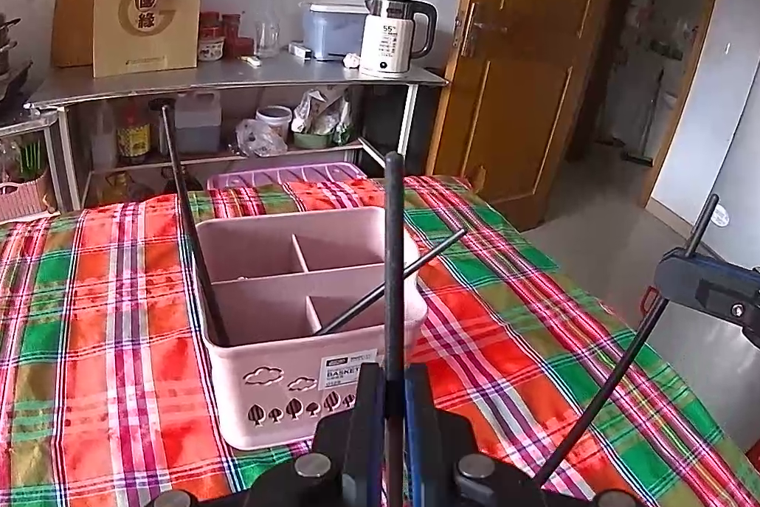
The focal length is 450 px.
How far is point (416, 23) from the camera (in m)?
1.215
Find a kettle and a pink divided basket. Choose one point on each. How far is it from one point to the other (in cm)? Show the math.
Kettle: pixel (387, 43), depth ≈ 119.0 cm
Pink divided basket: pixel (260, 383), depth ≈ 27.8 cm
Difference across the image ≈ 69.6 cm
Depth difference = 119.0 − 27.8 = 91.2 cm
Distance = √(difference across the image² + depth difference²) = √(69.6² + 91.2²) = 114.7 cm
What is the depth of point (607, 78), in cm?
303.1
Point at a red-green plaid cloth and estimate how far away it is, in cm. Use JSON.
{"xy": [63, 400], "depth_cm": 29.2}
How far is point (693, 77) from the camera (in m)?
2.246
